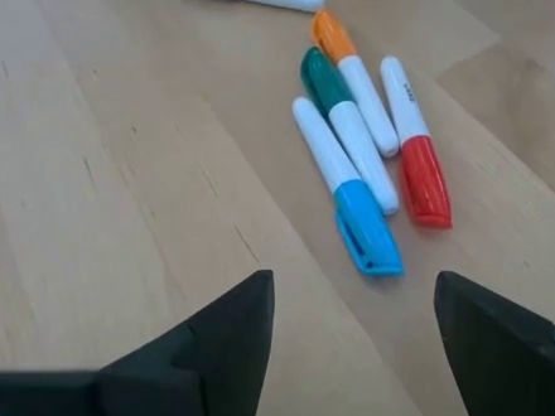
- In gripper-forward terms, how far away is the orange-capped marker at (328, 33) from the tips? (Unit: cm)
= 11.5
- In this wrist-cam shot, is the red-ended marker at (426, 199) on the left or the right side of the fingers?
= right
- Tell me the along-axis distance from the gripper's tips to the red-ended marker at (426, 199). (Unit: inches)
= 1.9
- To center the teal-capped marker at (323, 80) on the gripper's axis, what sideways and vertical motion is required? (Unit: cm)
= 0.9 left, 5.2 up
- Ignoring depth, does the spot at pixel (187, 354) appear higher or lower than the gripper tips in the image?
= lower
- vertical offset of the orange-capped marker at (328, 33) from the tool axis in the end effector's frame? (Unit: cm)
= 7.3 up
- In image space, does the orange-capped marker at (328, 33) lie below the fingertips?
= no
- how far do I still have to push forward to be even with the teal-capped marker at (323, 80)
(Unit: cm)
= 9.2
